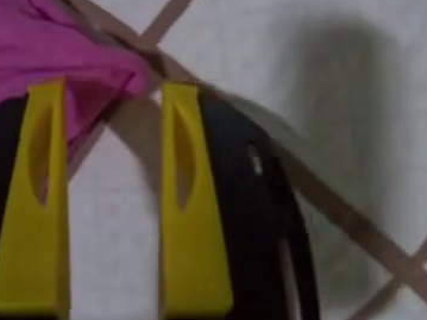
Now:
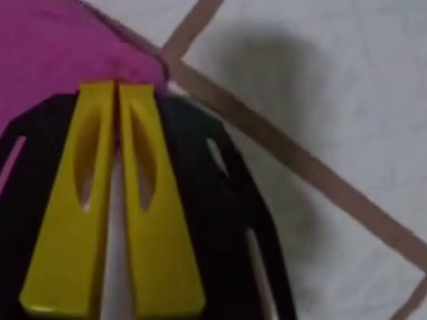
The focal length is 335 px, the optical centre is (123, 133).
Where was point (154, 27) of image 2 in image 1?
[136, 18]
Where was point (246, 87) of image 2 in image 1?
[212, 72]
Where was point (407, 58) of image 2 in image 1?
[384, 45]
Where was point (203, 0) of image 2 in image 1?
out of view
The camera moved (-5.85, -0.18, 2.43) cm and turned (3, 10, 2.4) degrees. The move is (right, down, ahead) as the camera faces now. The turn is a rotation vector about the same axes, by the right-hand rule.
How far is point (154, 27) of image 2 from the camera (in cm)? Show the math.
In image 1: (136, 18)
Lens distortion: small
With the camera's turn undone = (136, 18) rotated by (-3, -10, -2.4) degrees = (73, 37)
Shift in x = 73 - 154 = -81 px
Pixels from centre = 73 - 123 = -50 px
Depth = (focal length × move right - pixels from centre × move ahead) / shift = (335 × (-5.85) - (-50) × 2.43) / (-81) = (-1959.75 - (-121.5)) / (-81) = -1838.25 / (-81) = 22.7 cm
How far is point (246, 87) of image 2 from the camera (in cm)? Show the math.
In image 1: (212, 72)
Lens distortion: too large to triangulate
Estimated depth ≈ 20.2 cm
